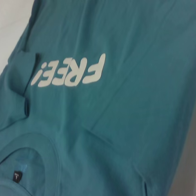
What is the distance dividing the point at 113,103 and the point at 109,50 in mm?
98

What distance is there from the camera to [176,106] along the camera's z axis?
248 millimetres

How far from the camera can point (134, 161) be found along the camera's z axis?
0.813 ft

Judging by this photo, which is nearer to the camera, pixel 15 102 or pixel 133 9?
pixel 133 9

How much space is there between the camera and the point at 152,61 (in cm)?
29.7

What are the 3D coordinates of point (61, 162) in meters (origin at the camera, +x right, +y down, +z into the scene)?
(-0.047, 0.082, 0.312)

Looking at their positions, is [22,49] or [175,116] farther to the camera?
[22,49]

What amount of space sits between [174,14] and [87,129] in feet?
0.586

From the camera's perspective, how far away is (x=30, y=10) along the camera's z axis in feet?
2.192

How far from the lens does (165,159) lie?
0.232 m

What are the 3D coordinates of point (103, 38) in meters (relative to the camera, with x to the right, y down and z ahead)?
(0.009, -0.094, 0.389)

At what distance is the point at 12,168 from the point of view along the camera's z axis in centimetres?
37.2

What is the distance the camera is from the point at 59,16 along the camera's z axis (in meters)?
0.529

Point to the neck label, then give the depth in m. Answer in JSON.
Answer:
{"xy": [17, 176], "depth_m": 0.355}

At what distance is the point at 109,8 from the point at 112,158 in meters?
0.267

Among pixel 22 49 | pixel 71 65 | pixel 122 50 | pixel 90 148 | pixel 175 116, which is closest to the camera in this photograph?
pixel 175 116

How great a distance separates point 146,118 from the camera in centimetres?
26.2

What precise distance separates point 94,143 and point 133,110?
61mm
